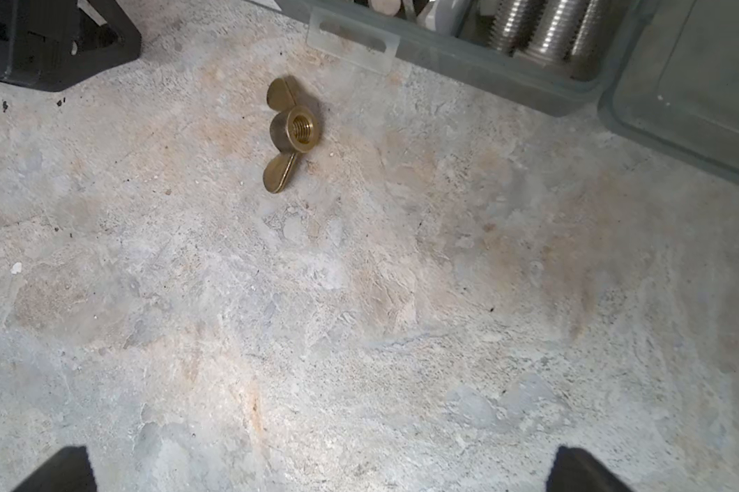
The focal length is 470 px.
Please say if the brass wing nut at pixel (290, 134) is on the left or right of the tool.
Easy: left.
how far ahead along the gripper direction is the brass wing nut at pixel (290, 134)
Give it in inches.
I'd say 6.4 inches.
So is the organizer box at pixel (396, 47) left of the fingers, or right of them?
Should be right.
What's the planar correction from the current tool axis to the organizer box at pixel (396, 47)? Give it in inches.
Move 1.4 inches right and 2.1 inches up.
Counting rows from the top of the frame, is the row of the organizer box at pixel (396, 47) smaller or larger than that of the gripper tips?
The row number is smaller for the organizer box at pixel (396, 47).
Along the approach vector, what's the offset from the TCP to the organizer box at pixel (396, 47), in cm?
14.4 centimeters in the pointing direction.
